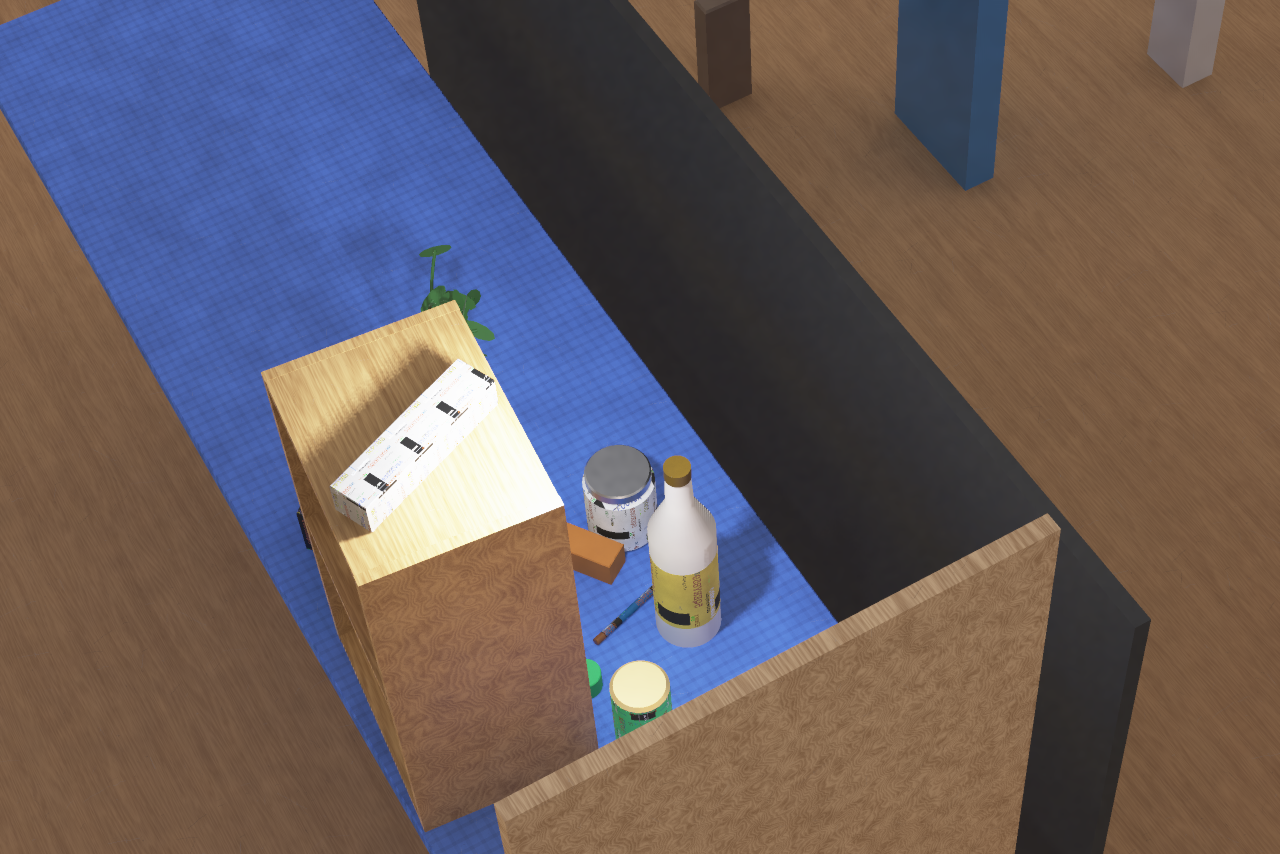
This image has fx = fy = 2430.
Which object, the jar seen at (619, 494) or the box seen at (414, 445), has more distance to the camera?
The jar, I'd say.
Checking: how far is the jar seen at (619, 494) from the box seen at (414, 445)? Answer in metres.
Roughly 0.51 m.
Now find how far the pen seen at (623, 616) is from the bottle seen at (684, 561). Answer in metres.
It's about 0.19 m.
